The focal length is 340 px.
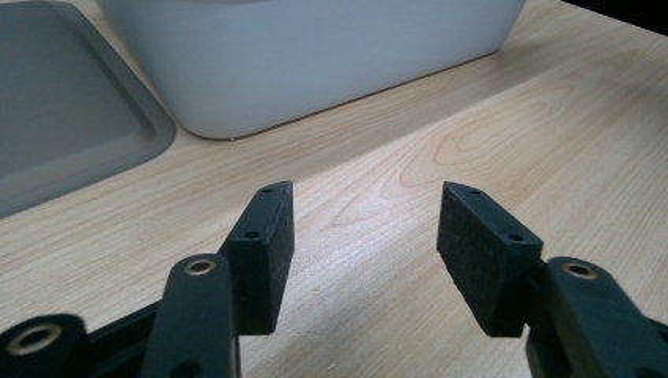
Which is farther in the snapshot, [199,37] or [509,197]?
[509,197]

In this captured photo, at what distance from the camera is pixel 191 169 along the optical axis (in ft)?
0.565

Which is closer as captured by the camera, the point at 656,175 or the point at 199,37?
the point at 199,37

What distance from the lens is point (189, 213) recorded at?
6.05 inches

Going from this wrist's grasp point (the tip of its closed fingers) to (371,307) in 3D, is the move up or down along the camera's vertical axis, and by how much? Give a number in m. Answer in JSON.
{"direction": "down", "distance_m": 0.044}

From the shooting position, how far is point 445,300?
137 millimetres

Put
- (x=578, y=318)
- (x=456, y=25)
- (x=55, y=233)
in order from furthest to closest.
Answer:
(x=456, y=25)
(x=55, y=233)
(x=578, y=318)

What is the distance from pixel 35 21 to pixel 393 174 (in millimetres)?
290

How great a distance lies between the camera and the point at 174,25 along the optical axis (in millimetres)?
138

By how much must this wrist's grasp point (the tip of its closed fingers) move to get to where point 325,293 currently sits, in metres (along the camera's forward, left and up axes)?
(0.022, 0.013, -0.039)

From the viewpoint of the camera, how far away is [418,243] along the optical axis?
155mm

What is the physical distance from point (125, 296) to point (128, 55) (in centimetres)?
18.8

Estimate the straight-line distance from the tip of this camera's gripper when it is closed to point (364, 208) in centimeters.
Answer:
5.5

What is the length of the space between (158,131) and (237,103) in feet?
0.174

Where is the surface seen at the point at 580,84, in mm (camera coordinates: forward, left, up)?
(283, -206, 88)

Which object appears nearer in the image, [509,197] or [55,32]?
[509,197]

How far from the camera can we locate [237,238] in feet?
0.229

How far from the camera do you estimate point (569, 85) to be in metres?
0.279

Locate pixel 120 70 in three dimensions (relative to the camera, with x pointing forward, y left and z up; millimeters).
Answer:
(223, 141, 79)

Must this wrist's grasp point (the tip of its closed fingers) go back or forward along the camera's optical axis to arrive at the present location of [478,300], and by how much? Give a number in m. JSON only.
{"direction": "back", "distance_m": 0.032}

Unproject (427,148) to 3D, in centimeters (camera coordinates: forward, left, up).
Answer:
(20.3, -5.5, 2.4)

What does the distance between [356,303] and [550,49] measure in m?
0.333

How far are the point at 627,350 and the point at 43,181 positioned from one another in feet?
0.679

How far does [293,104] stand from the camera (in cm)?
19.3

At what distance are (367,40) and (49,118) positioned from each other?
18.0 centimetres

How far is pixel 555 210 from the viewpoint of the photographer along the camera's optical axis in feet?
0.584

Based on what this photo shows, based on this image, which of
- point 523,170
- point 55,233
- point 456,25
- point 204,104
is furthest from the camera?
point 456,25
